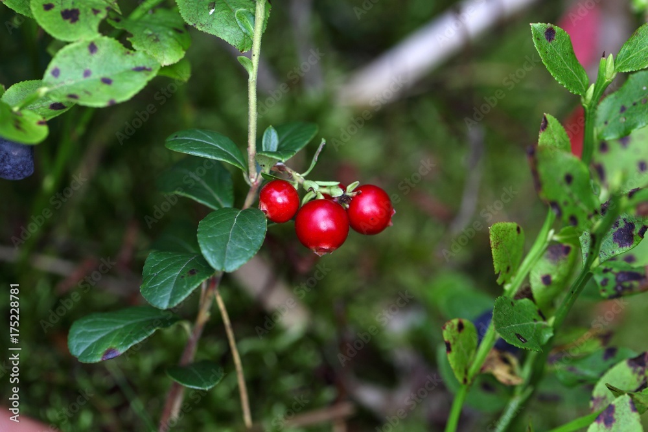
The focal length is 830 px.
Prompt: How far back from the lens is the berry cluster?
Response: The berry cluster sits about 112 millimeters away.

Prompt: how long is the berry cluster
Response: Probably 18 millimeters.

